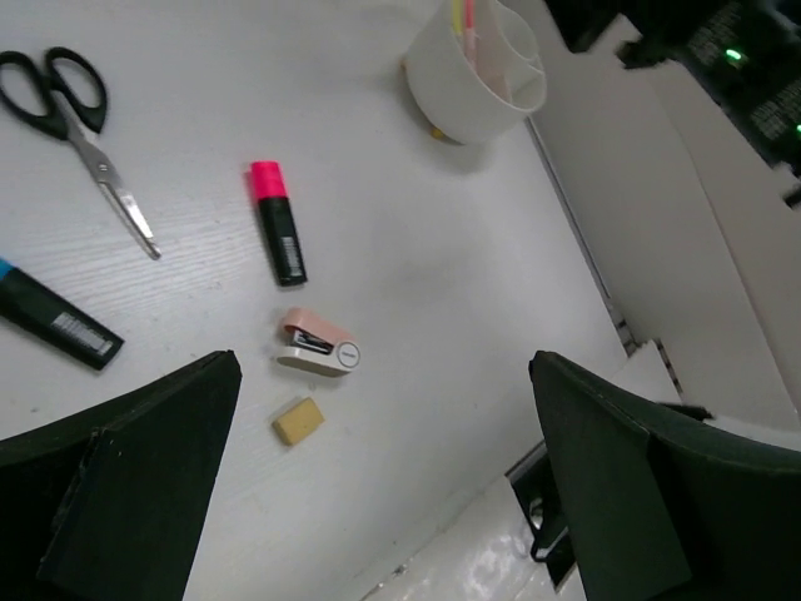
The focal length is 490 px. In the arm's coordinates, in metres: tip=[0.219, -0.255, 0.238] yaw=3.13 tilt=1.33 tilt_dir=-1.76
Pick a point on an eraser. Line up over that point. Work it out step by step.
Eraser: pixel (304, 418)
Where the gripper would land: (190, 438)
Gap right in the picture ≈ 0.076 m
Gap up in the picture ≈ 0.019 m
Picture right, in the arm's axes = (cos(yaw), sin(yaw)) = (cos(3.13), sin(3.13)) = (-1.000, 0.012)
Picture up, in the arm's axes = (-sin(yaw), cos(yaw)) = (-0.012, -1.000)
Move = gap right × picture right + gap up × picture up = 0.076 × (-1.000, 0.012) + 0.019 × (-0.012, -1.000) = (-0.076, -0.018) m
Target = tip + move = (0.219, -0.255) + (-0.076, -0.018) = (0.143, -0.273) m
Distance to move = √((-0.076)² + (-0.018)²) = 0.078 m
Lined up before moving (within 0.02 m)? 0.078 ≥ 0.02, so no
